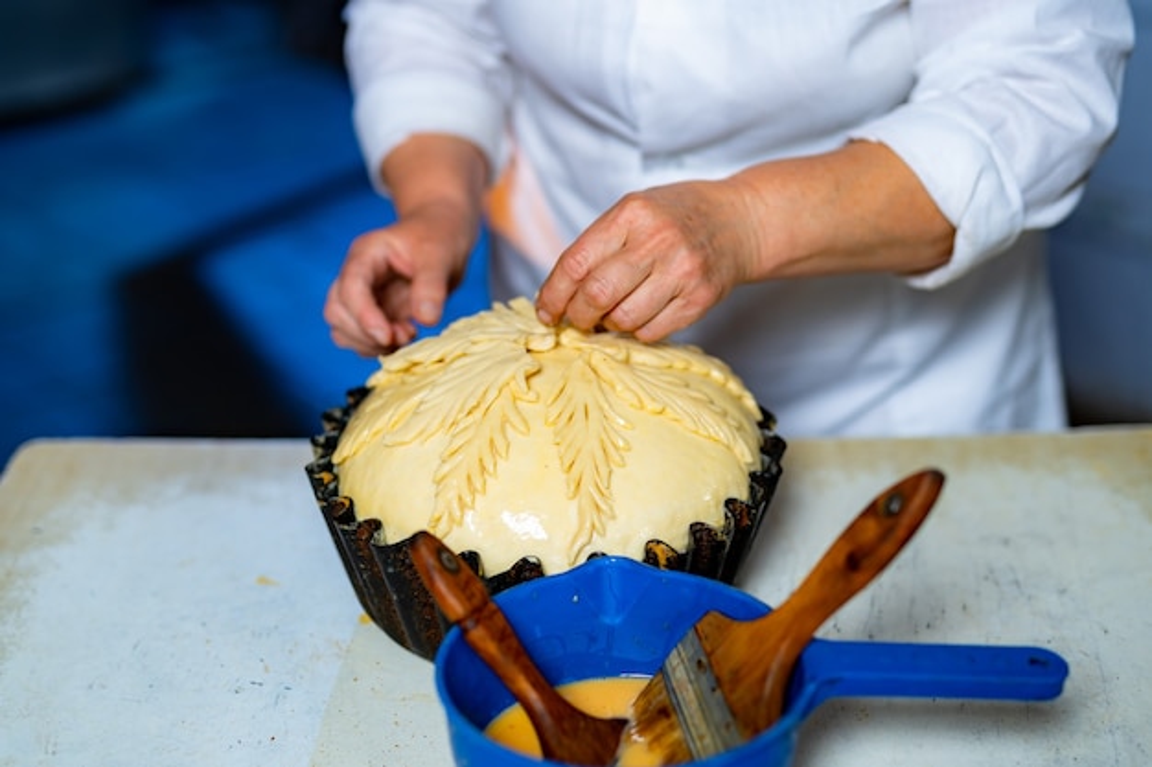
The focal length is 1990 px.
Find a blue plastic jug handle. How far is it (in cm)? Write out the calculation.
Pixel: (930, 672)
Edge pixels: (803, 668), (1066, 674)
Span in pixels = sqrt((1066 - 803)^2 + (674 - 668)^2) = 263 px
True span ≈ 12.5 cm
Distance = focal length * true span / span in pixels = 1990 * 12.5 / 263 = 94.6 cm
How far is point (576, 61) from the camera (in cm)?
130.6
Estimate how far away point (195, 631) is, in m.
1.180
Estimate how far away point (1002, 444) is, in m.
1.357
